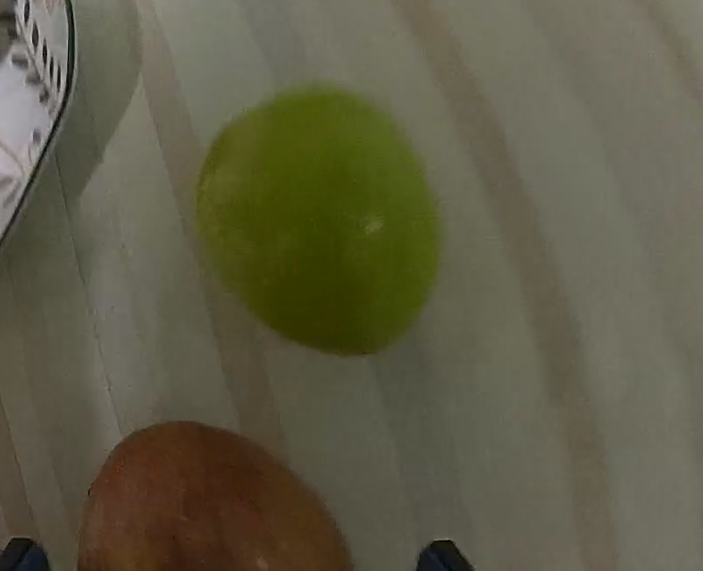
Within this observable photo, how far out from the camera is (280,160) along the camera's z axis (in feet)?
0.365

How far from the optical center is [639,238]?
0.470ft

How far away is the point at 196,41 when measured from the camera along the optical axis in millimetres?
166

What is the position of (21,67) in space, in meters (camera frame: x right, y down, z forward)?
(-0.112, -0.086, 0.165)

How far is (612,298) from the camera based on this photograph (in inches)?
5.58

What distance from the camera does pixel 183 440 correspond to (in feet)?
0.357

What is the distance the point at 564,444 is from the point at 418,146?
89 mm

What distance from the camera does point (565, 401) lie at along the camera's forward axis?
139mm

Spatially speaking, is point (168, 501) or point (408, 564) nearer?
point (168, 501)

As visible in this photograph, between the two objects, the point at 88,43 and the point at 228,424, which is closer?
the point at 228,424

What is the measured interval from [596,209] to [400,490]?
0.313 ft

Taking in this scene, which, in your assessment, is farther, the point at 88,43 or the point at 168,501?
the point at 88,43

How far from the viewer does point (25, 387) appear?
0.156 meters

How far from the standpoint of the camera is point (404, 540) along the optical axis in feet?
0.452

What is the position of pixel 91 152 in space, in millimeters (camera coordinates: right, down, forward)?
(-82, -47, 165)

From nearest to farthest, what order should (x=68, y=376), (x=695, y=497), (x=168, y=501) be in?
(x=168, y=501) → (x=695, y=497) → (x=68, y=376)

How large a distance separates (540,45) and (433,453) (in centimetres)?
12.6

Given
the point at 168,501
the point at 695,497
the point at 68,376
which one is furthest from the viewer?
the point at 68,376

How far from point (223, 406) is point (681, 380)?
132 mm

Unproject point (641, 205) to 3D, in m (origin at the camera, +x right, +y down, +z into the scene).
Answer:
(0.085, -0.027, 0.144)

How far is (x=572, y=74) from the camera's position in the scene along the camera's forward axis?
152 millimetres

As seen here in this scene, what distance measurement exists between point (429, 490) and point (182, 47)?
0.155 meters

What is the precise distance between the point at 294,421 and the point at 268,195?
2.55 inches
